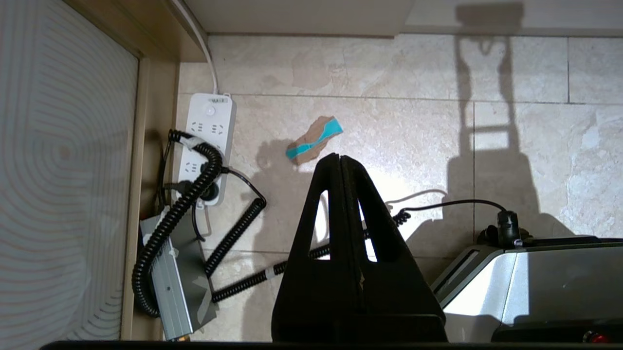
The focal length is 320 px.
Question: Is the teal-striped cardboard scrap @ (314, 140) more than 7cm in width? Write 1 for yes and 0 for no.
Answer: 0

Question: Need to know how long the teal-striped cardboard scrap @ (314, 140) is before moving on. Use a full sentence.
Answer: The longest visible dimension of the teal-striped cardboard scrap @ (314, 140) is 13.1cm.

